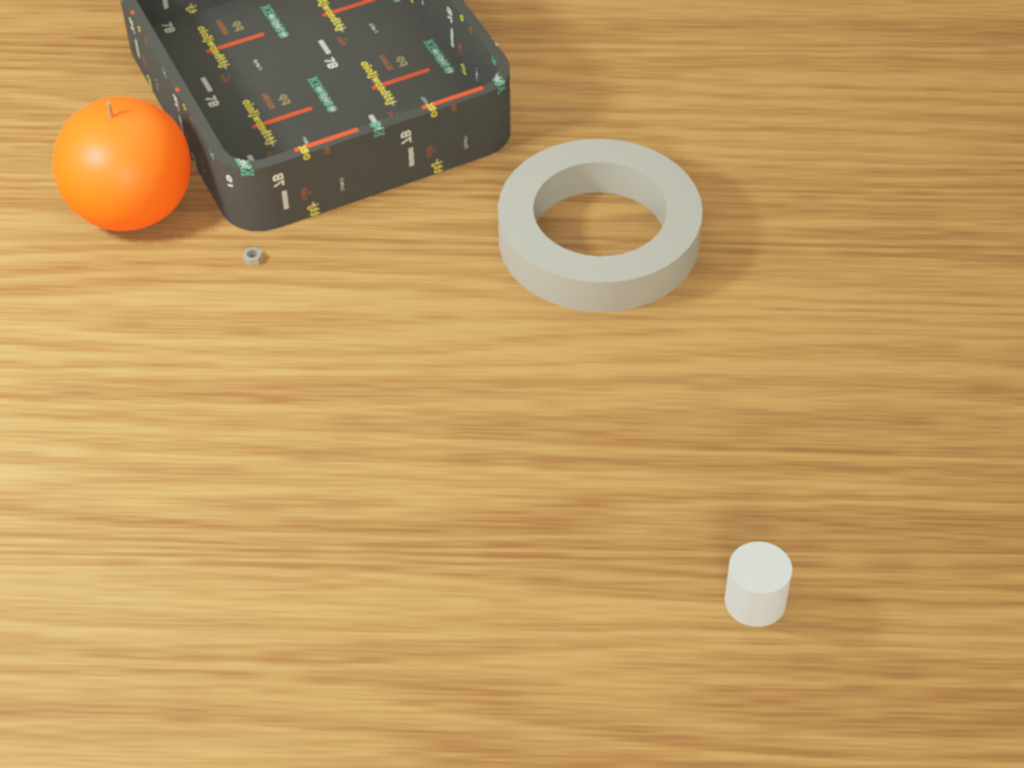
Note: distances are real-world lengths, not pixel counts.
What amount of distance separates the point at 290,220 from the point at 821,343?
0.31 metres

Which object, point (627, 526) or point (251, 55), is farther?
point (251, 55)

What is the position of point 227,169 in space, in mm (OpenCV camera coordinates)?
(-160, -121, 1084)

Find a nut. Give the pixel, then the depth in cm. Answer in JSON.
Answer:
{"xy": [252, 253], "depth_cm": 110.2}

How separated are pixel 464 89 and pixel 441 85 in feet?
0.05

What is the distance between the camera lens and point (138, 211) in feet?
3.55

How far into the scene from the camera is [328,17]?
1237mm

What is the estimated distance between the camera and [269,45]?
48.02 inches

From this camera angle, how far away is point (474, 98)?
111.7 centimetres

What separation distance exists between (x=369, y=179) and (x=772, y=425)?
0.28m

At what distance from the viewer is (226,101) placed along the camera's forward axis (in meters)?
1.19

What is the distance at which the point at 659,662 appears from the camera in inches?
36.41

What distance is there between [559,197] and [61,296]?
0.954 feet

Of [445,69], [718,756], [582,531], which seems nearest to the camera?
[718,756]

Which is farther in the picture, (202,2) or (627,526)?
(202,2)

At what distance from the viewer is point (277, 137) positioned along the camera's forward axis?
1.16 m

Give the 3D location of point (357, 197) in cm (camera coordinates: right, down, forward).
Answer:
(-9.1, -10.9, 113.0)

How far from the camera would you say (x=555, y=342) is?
1059 millimetres
